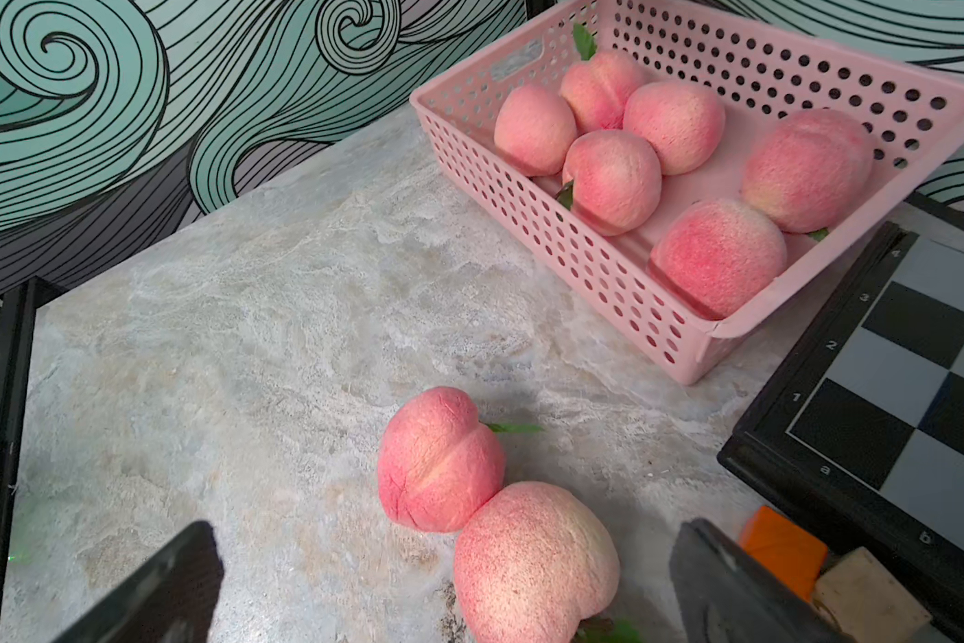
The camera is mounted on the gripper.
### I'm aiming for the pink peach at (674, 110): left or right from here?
right

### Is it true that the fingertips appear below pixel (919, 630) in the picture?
no

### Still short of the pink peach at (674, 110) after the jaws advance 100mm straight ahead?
yes

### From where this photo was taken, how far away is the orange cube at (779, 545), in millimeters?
224mm

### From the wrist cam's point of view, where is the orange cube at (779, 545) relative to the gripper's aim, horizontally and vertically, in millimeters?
right 165mm, down 119mm

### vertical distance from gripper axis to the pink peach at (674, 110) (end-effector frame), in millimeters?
up 38mm

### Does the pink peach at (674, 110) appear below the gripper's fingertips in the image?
no

